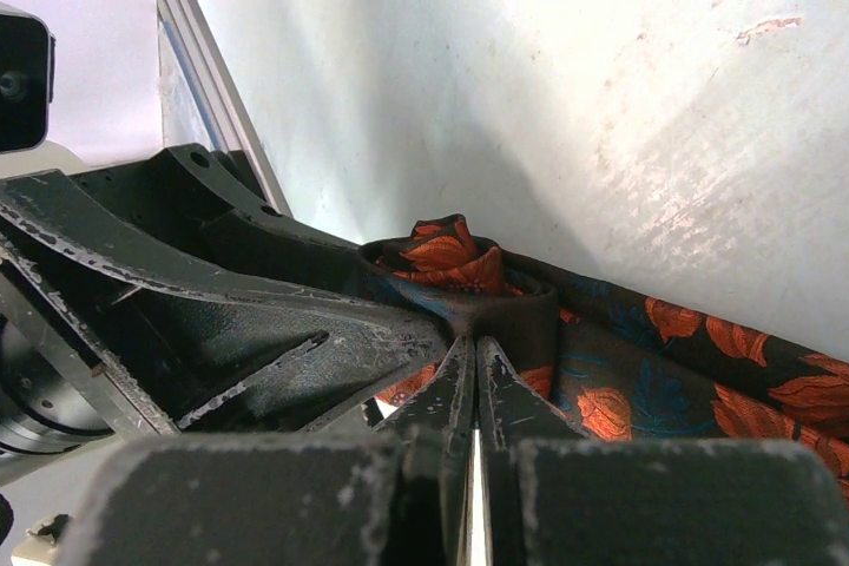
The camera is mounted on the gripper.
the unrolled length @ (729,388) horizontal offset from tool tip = 5.5 centimeters to the right
